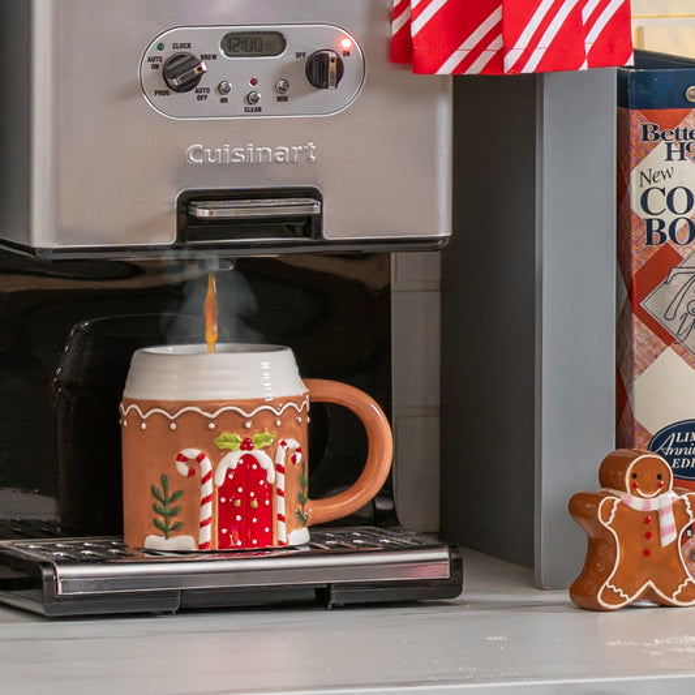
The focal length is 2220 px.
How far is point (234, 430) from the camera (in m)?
1.084
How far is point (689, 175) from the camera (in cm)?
114.3
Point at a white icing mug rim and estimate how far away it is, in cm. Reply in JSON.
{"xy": [213, 373], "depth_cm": 108.8}
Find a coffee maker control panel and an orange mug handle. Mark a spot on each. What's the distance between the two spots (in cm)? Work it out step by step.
Coffee maker control panel: at (252, 72), depth ≈ 107.7 cm
Orange mug handle: at (373, 454), depth ≈ 113.5 cm
Offset in the image plane ≈ 19.8 cm
Depth offset = 113.5 − 107.7 = 5.8 cm
Total distance = √(offset in the image plane² + depth offset²) = √(19.8² + 5.8²) = 20.6 cm
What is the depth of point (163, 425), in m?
1.088
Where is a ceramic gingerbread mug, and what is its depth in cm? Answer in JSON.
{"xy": [232, 449], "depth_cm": 108.3}
